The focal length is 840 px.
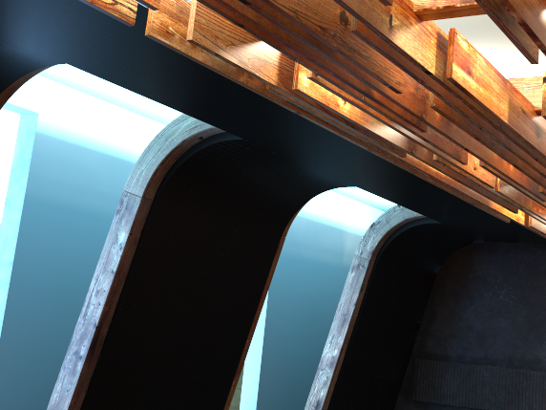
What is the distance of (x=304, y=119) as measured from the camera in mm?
4547

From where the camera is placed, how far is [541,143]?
4202 mm

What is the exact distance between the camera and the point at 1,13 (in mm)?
3367

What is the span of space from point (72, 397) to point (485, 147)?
9.78 feet

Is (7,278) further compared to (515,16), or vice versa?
(7,278)

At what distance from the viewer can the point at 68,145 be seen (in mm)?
6450

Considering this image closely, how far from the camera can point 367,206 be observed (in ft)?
35.1

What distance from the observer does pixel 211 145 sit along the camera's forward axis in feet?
17.5

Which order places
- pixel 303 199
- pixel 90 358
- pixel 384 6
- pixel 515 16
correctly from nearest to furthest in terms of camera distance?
pixel 515 16 → pixel 384 6 → pixel 90 358 → pixel 303 199

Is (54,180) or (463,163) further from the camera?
(54,180)

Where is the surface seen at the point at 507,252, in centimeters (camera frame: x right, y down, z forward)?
(255, 51, 908)

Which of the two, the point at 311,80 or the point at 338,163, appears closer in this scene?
the point at 311,80

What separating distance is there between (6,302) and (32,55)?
8.61ft

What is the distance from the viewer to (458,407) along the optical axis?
29.9ft

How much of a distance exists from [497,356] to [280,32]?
22.5ft

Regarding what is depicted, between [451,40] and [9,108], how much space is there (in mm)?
3953

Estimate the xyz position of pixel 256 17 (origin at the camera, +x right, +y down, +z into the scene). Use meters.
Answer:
(-0.06, -0.63, 2.78)

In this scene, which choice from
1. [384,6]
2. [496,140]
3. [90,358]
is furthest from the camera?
[90,358]

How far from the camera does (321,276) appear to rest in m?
9.72

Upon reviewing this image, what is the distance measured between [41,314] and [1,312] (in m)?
0.34

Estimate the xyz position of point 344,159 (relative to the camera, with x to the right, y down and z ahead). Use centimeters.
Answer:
(47, -30, 546)

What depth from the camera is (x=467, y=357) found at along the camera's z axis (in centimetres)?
913

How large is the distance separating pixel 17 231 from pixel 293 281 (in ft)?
12.4
